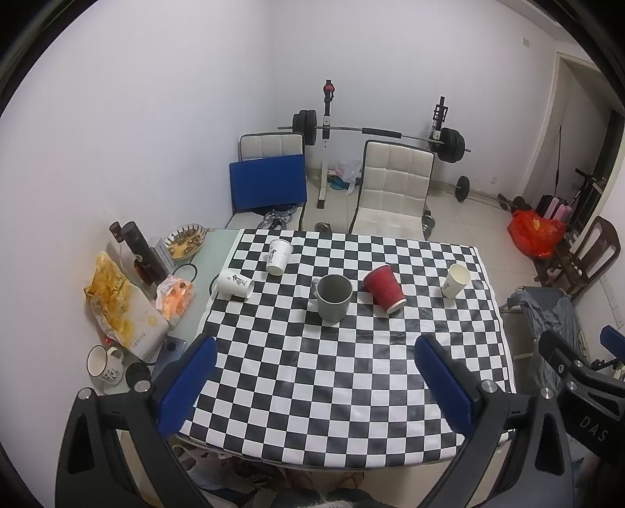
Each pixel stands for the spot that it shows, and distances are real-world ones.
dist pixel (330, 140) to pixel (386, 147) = 115.4 cm.
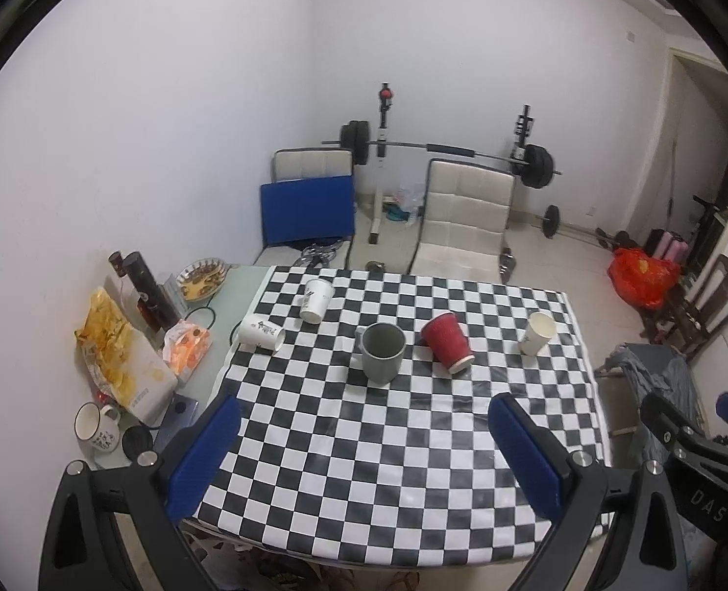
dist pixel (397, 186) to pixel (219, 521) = 241.6 cm.
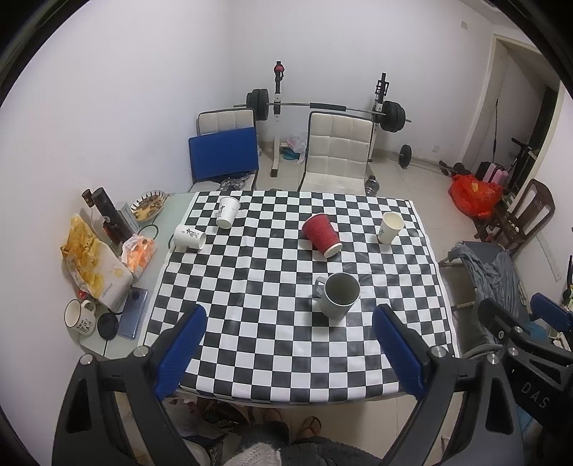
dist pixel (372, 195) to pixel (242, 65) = 181.1 cm.
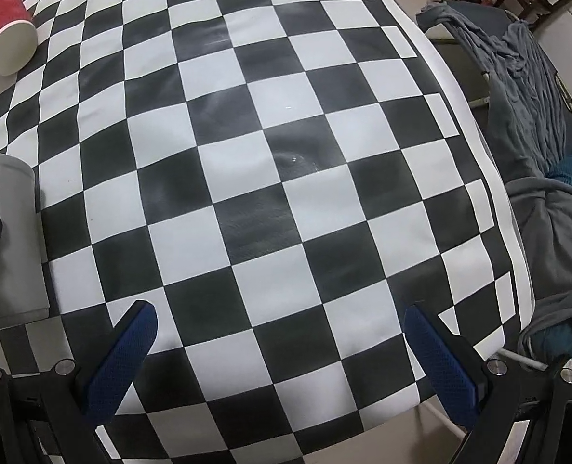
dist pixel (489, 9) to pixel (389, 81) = 143.1 cm.
